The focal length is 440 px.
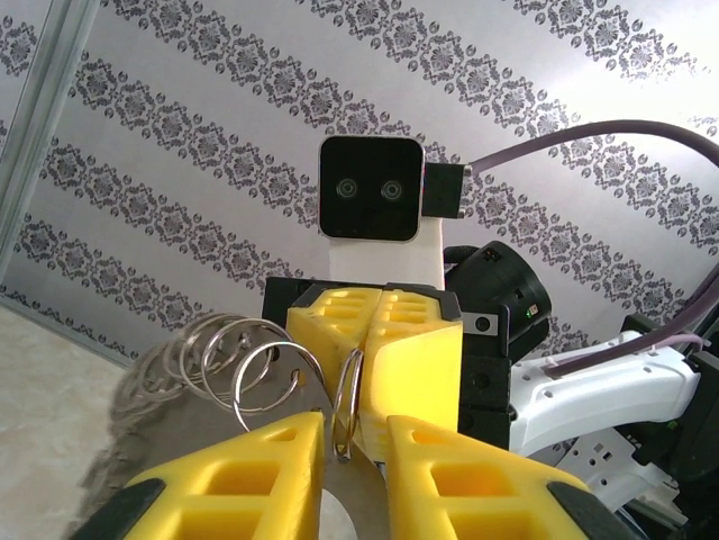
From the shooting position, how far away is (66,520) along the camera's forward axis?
0.428 m

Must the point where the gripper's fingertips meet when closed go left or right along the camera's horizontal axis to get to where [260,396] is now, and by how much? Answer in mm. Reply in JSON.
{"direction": "left", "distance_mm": 26}

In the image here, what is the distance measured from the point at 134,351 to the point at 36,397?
218mm

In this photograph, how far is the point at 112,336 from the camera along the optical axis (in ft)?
2.443

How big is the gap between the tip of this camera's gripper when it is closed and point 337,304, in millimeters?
56

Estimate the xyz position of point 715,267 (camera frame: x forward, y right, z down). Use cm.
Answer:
(67.9, 56.5, -1.0)

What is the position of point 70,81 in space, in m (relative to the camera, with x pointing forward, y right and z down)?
(0.642, -0.414, -0.282)

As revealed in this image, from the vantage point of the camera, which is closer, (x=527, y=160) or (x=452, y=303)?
(x=452, y=303)

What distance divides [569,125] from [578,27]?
128 millimetres

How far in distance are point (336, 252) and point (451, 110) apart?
20.37 inches

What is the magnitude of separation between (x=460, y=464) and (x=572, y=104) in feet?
2.243

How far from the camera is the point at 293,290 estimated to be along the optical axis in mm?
183

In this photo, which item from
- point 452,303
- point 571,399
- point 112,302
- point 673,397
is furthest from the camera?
point 112,302

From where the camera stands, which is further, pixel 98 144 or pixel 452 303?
pixel 98 144

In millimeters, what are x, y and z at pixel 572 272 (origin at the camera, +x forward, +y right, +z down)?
(688, 345, -1)

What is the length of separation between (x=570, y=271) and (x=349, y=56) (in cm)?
46.3

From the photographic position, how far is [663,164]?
2.106 ft

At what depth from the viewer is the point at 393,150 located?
0.580ft

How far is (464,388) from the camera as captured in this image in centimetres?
17.2

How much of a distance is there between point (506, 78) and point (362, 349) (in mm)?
629

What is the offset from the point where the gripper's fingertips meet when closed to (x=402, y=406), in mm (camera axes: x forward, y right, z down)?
(10, 11, -3)

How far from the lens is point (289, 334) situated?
124 millimetres

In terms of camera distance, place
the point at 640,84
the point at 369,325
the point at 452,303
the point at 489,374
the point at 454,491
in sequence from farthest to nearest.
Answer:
the point at 640,84, the point at 489,374, the point at 452,303, the point at 369,325, the point at 454,491

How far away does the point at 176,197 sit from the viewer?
682 mm

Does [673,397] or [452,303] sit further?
[673,397]

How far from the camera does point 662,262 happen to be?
0.680m

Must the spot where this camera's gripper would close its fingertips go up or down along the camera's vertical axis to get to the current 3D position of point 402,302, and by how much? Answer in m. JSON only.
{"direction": "up", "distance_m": 0.025}
